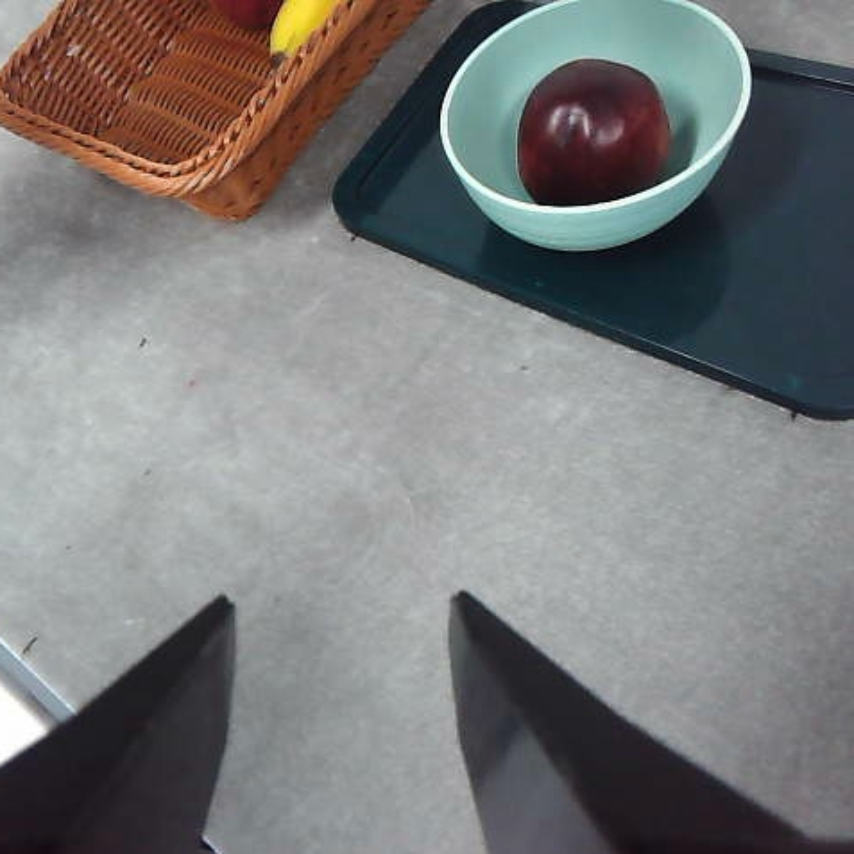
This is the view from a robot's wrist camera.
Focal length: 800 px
The three-part move needed to put the fingertips on the bowl at (672, 40) is fourteen centimetres right, ten centimetres up and twenty-seven centimetres forward.
The camera's distance to the dark tray at (767, 287) comes out to thirty-three centimetres.
The left/right gap between the gripper fingers and the dark tray at (767, 287) measures seventeen centimetres right.
